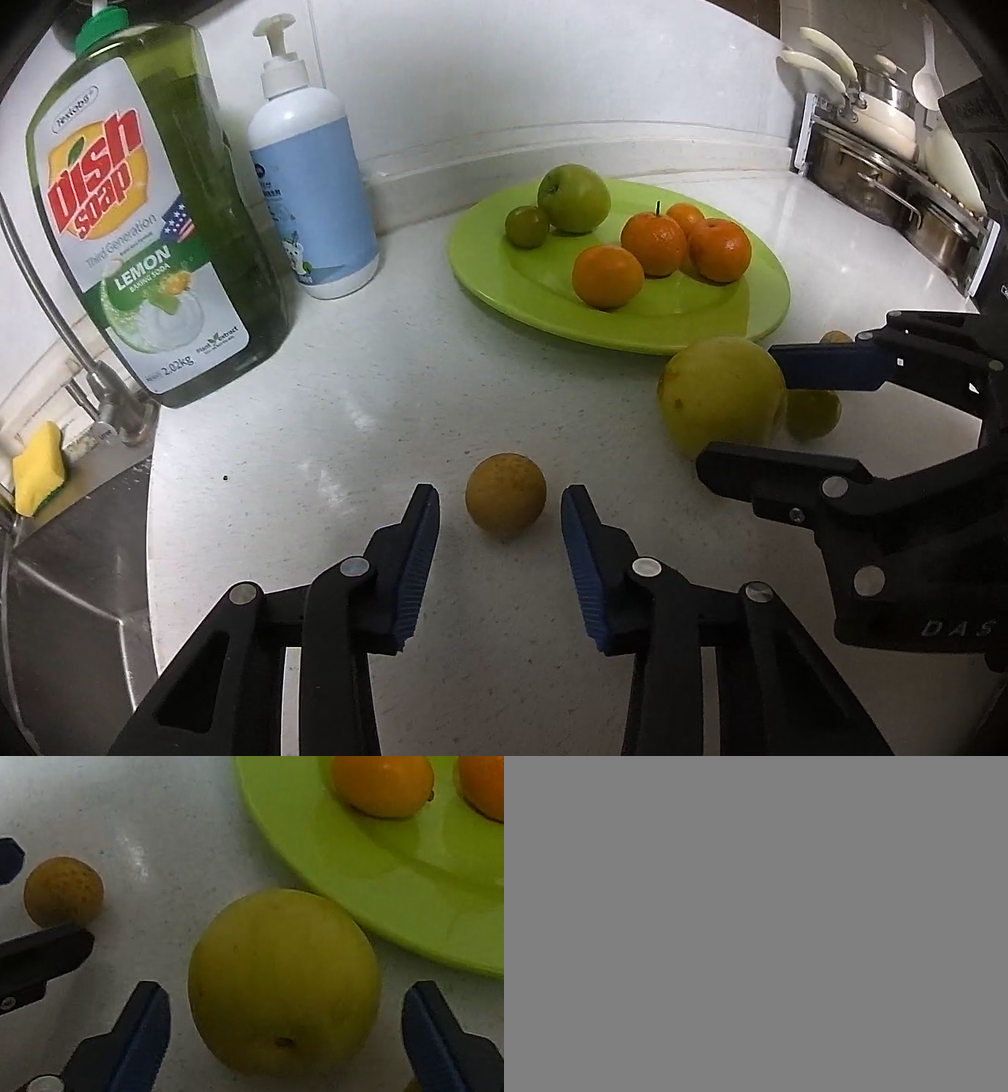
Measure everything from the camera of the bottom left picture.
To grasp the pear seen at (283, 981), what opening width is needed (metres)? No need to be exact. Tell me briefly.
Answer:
For the pear seen at (283, 981), the width is 0.05 m.
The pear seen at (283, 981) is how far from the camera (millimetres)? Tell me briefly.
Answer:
From where the picture was taken, the pear seen at (283, 981) is about 109 mm away.
